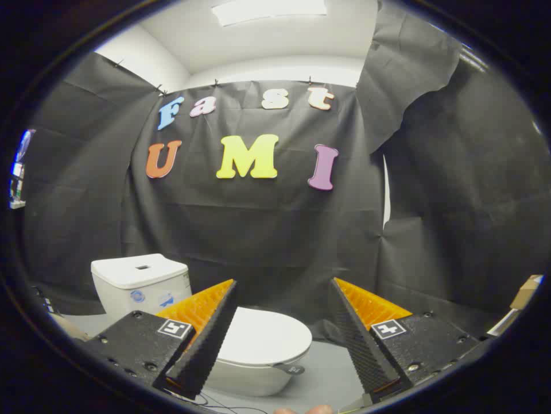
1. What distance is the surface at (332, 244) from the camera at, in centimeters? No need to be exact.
104 centimeters
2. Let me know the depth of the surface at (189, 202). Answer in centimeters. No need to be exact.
115 centimeters
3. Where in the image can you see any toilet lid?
(264, 339)
